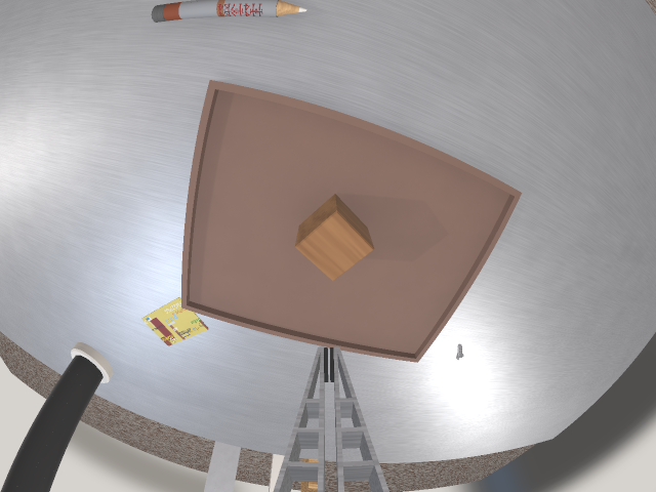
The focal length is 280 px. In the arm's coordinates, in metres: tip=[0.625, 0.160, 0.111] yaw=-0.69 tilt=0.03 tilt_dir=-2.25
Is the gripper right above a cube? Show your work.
Cube: pixel (333, 238)
Spot straight below the gripper: (327, 248)
Offset right in the picture ≈ 0.005 m
Offset up in the picture ≈ 0.008 m
Picture right, in the arm's axes = (cos(yaw), sin(yaw)) = (cos(-0.69), sin(-0.69)) = (0.771, -0.637)
Picture up, in the arm's axes = (-sin(yaw), cos(yaw)) = (0.637, 0.771)
Move = offset right · picture right + offset up · picture up = 0.005 · (0.771, -0.637) + 0.008 · (0.637, 0.771) = (0.009, 0.003) m
Goal = tip + move = (0.625, 0.160) + (0.009, 0.003) = (0.634, 0.163) m
Length of the move = √(0.009² + 0.003²) = 0.009 m
Lined up (within 0.02 m)? 0.009 < 0.02, so yes
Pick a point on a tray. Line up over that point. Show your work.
Tray: pixel (291, 176)
Spot straight below the gripper: (327, 248)
Offset right in the picture ≈ -0.029 m
Offset up in the picture ≈ 0.045 m
Picture right, in the arm's axes = (cos(yaw), sin(yaw)) = (cos(-0.69), sin(-0.69)) = (0.771, -0.637)
Picture up, in the arm's axes = (-sin(yaw), cos(yaw)) = (0.637, 0.771)
Move = offset right · picture right + offset up · picture up = -0.029 · (0.771, -0.637) + 0.045 · (0.637, 0.771) = (0.006, 0.053) m
Goal = tip + move = (0.625, 0.160) + (0.006, 0.053) = (0.631, 0.213) m
Length of the move = √(0.006² + 0.053²) = 0.053 m
Lined up already (within 0.02 m)? 0.053 ≥ 0.02, so no
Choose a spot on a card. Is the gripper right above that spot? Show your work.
Card: pixel (174, 323)
Spot straight below the gripper: (327, 248)
Offset right in the picture ≈ -0.189 m
Offset up in the picture ≈ -0.126 m
Picture right, in the arm's axes = (cos(yaw), sin(yaw)) = (cos(-0.69), sin(-0.69)) = (0.771, -0.637)
Picture up, in the arm's axes = (-sin(yaw), cos(yaw)) = (0.637, 0.771)
Move = offset right · picture right + offset up · picture up = -0.189 · (0.771, -0.637) + (-0.126) · (0.637, 0.771) = (-0.226, 0.023) m
Goal = tip + move = (0.625, 0.160) + (-0.226, 0.023) = (0.399, 0.183) m
Length of the move = √((-0.226)² + 0.023²) = 0.227 m
Lined up (within 0.02 m)? 0.227 ≥ 0.02, so no
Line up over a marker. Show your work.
Marker: pixel (222, 9)
Spot straight below the gripper: (327, 248)
Offset right in the picture ≈ -0.077 m
Offset up in the picture ≈ 0.187 m
Picture right, in the arm's axes = (cos(yaw), sin(yaw)) = (cos(-0.69), sin(-0.69)) = (0.771, -0.637)
Picture up, in the arm's axes = (-sin(yaw), cos(yaw)) = (0.637, 0.771)
Move = offset right · picture right + offset up · picture up = -0.077 · (0.771, -0.637) + 0.187 · (0.637, 0.771) = (0.060, 0.193) m
Goal = tip + move = (0.625, 0.160) + (0.060, 0.193) = (0.685, 0.353) m
Length of the move = √(0.060² + 0.193²) = 0.202 m
Lined up already (within 0.02 m)? 0.202 ≥ 0.02, so no
